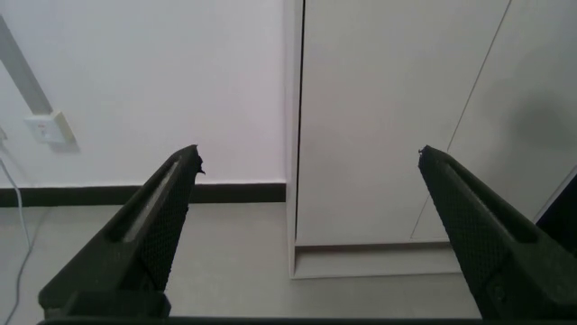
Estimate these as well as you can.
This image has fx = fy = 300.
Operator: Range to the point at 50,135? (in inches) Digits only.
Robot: 25.7
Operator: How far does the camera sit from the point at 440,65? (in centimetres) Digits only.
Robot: 37.7
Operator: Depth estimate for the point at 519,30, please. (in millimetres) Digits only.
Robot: 358
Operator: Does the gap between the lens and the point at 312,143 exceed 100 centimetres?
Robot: no
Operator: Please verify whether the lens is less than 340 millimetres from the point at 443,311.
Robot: no
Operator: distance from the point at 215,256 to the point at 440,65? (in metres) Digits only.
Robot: 0.595
